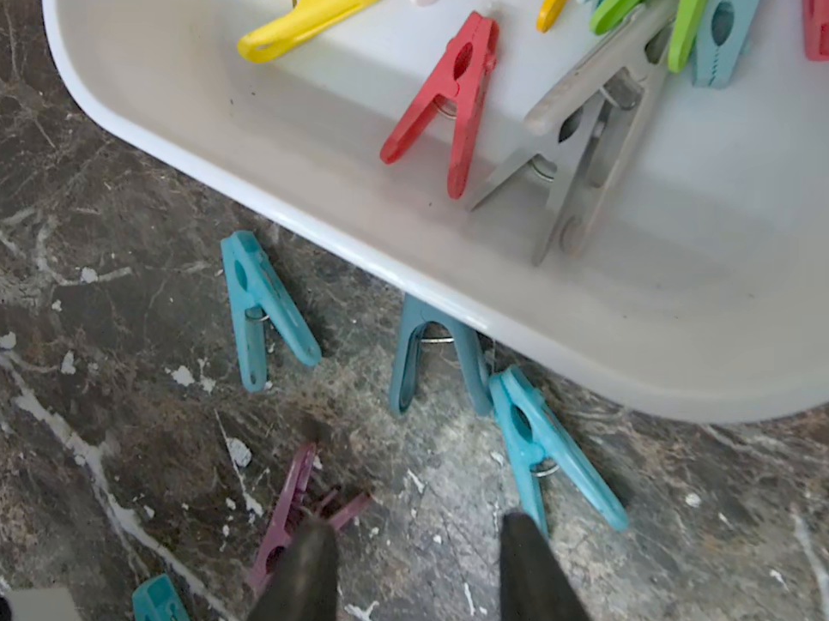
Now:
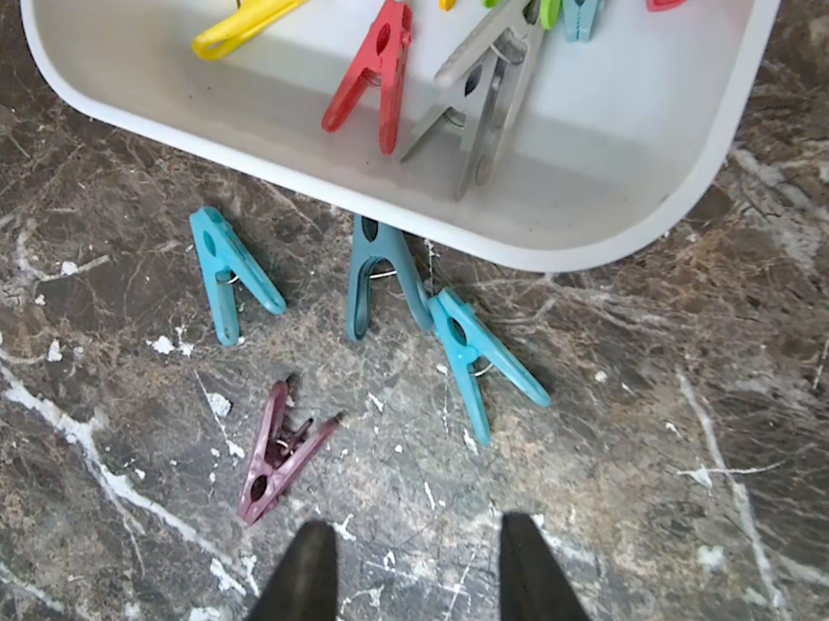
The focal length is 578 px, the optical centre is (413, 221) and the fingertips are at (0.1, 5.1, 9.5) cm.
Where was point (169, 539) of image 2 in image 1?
[175, 588]
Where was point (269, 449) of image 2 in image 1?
[290, 514]
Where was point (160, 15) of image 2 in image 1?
[202, 4]
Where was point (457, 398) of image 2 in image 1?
[512, 494]
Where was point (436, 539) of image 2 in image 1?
out of view
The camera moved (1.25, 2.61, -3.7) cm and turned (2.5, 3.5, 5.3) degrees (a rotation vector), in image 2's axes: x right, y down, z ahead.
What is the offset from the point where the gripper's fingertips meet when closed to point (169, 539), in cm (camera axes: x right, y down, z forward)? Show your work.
Match in image 1: (175, 588)
Lens distortion: small
Without the rotation = (175, 588) rotated by (-2.5, -3.5, -5.3) degrees = (163, 658)
Disparity in y = 658 − 539 = 119 px
Pixels from centre = 658 − 221 = 437 px
Depth = (focal length × move down − pixels from centre × move ahead) / disparity = (578 × 2.61 − 437 × (-3.7)) / 119 = (1508.58 − (-1616.9)) / 119 = 3125.48 / 119 = 26.3 cm
Right of the camera ≈ -11.1 cm
Down from the camera ≈ 13.6 cm
From the fingertips = (right, down, depth) − fingertips = (-11.1, 13.6, 26.3) − (0.1, 5.1, 9.5) = (-11.2, 8.5, 16.8) cm
If I closed now, would that point be between the fingertips? no
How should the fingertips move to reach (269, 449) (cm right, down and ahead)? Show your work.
Match in image 1: (290, 514)
Lens distortion: small
Without the rotation = (290, 514) rotated by (-2.5, -3.5, -5.3) degrees = (279, 563)
Disparity in y = 563 − 449 = 114 px
Pixels from centre = 563 − 221 = 342 px
Depth = (focal length × move down − pixels from centre × move ahead) / disparity = (578 × 2.61 − 342 × (-3.7)) / 114 = (1508.58 − (-1265.4)) / 114 = 2773.98 / 114 = 24.3 cm
Right of the camera ≈ -6.1 cm
Down from the camera ≈ 9.0 cm
From the fingertips = (right, down, depth) − fingertips = (-6.1, 9.0, 24.3) − (0.1, 5.1, 9.5) = (-6.2, 3.9, 14.8) cm
If I closed now, would that point be between the fingertips? no
